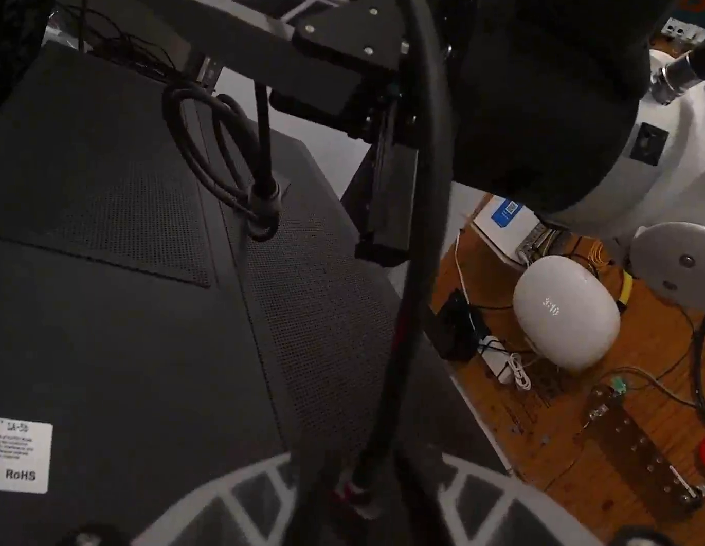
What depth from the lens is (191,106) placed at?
58.0 centimetres

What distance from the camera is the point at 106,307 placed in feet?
0.805

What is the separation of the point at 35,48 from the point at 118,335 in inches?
19.07

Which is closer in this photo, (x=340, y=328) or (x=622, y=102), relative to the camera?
(x=622, y=102)

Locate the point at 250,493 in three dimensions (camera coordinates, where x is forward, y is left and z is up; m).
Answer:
(0.091, 0.020, -0.042)

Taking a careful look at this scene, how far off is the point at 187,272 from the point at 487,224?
49.64 inches

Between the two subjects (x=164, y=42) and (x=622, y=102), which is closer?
(x=622, y=102)

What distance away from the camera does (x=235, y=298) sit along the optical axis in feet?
1.018

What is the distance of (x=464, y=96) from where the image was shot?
0.497 ft

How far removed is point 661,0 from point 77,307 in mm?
257

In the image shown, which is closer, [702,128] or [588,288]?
[702,128]

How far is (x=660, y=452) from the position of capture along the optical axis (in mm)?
955

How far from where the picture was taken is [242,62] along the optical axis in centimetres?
15.3

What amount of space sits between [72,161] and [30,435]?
23.6 centimetres

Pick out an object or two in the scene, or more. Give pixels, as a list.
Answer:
- cable (418, 207)
- plug (357, 501)

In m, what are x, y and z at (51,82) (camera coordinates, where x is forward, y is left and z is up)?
(0.439, 0.276, 0.177)

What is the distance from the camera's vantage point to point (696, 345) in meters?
0.953

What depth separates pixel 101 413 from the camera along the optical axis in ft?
0.636
